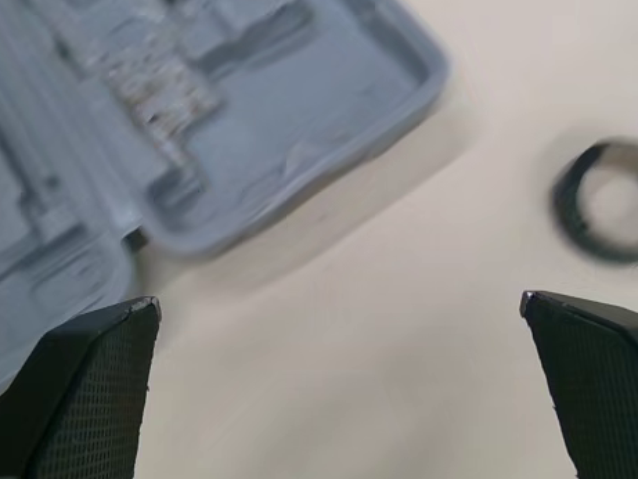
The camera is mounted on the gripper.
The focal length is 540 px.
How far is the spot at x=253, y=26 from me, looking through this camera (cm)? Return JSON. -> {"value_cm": 21.9}
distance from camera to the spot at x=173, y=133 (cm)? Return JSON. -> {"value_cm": 20.5}
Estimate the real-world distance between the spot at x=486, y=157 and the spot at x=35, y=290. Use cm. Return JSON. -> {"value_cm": 17.2}
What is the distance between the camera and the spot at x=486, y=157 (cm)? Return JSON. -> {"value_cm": 21.1}
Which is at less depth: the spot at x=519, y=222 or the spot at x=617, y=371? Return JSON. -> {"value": "spot at x=617, y=371"}
